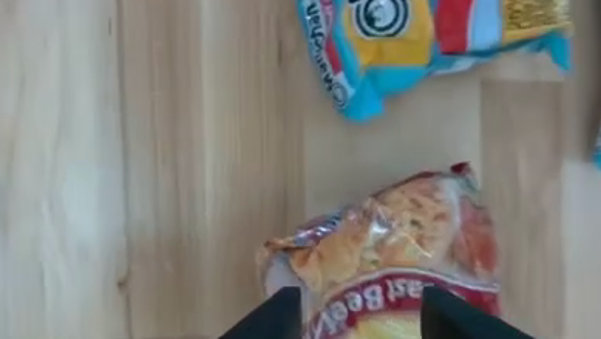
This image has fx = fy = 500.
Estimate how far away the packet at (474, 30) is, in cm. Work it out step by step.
Real span ≈ 11.1 cm
Edges: (303, 30), (567, 30)
Span in pixels = 567 − 303 = 264 px
Distance = focal length × real span ÷ span in pixels = 500 × 11.1 ÷ 264 = 21.0 cm
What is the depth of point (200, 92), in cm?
21.6
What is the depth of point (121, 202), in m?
0.210
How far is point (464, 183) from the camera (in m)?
0.211
